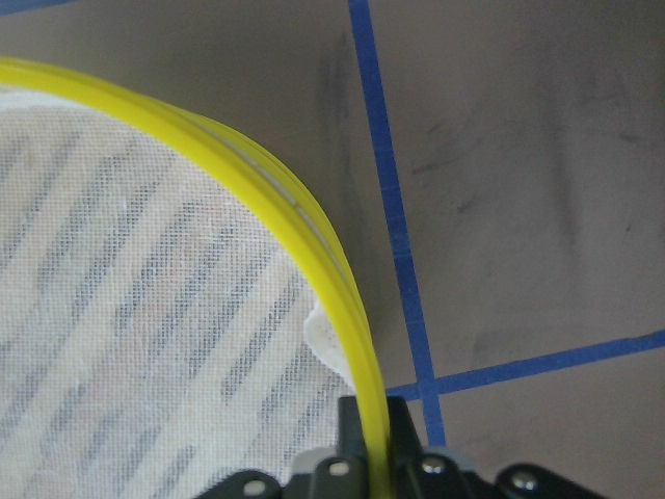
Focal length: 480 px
<question>Depth check: which is nearer the camera, the spot at pixel [626, 129] or the spot at pixel [150, 342]?</question>
<answer>The nearer one is the spot at pixel [150, 342].</answer>
<question>Is the distance from the camera to the spot at pixel [637, 81] greater than the distance to the spot at pixel [280, 305]? Answer yes or no.</question>
<answer>Yes.</answer>
<question>How far is the spot at pixel [328, 246] to the spot at pixel [483, 82]?</question>
<answer>roughly 16 centimetres</answer>
<question>Let me know the depth of the spot at pixel [328, 246].</question>
<answer>Its depth is about 13 centimetres.</answer>
<question>Estimate the real-world distance between the spot at pixel [280, 305] and the spot at pixel [643, 158].</question>
<answer>About 21 centimetres apart.</answer>
